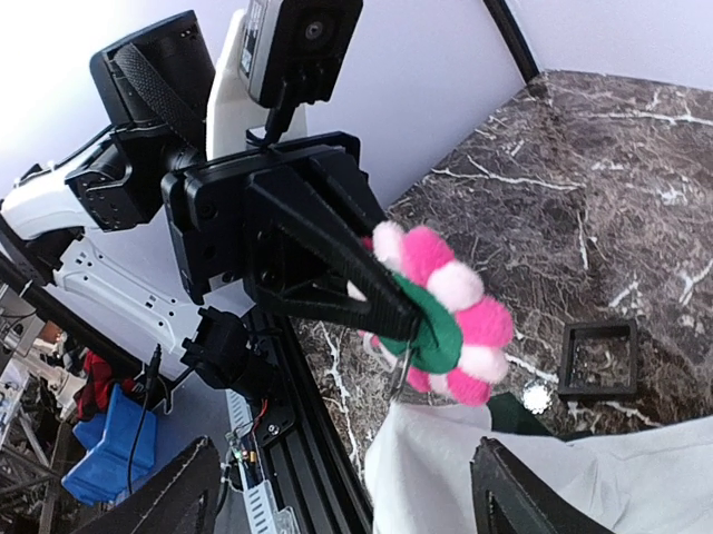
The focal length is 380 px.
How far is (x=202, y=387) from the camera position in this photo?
63.9cm

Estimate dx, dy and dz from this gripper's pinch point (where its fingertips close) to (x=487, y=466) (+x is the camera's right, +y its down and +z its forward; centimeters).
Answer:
(3.6, -0.1, -0.9)

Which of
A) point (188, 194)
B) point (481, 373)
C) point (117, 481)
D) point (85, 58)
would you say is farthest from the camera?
point (117, 481)

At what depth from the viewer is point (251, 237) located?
152 mm

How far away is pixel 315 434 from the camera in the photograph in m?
0.42

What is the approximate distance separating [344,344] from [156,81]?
1.312 ft

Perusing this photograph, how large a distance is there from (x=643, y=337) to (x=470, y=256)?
0.24 meters

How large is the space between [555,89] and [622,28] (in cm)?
18.0

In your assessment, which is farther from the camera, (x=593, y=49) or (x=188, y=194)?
(x=593, y=49)

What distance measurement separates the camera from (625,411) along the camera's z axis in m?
0.24

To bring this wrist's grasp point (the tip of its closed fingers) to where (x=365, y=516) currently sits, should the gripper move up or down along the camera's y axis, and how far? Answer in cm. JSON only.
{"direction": "down", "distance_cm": 19.0}

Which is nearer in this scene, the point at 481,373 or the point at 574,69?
the point at 481,373

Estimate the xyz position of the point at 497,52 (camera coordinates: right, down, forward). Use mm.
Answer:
(309, -440, 654)

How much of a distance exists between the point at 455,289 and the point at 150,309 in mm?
412

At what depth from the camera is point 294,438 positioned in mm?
435

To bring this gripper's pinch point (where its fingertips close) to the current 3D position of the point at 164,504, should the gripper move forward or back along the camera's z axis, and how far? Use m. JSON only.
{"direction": "back", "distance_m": 0.033}

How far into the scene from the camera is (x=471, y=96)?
0.67 meters

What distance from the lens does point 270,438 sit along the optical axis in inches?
17.75

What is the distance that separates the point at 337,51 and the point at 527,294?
1.092 ft

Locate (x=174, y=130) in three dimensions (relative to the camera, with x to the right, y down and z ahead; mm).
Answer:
(-96, -77, 189)

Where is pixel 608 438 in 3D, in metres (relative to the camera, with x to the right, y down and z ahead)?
(0.204, 0.133, 0.228)

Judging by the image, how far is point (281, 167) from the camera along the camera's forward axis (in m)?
0.14

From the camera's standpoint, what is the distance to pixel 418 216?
1.915 feet

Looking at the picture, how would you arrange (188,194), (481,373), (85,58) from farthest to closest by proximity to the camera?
(85,58), (188,194), (481,373)

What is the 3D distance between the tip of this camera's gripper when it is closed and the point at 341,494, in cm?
31.6

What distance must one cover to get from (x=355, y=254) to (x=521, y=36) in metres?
0.77
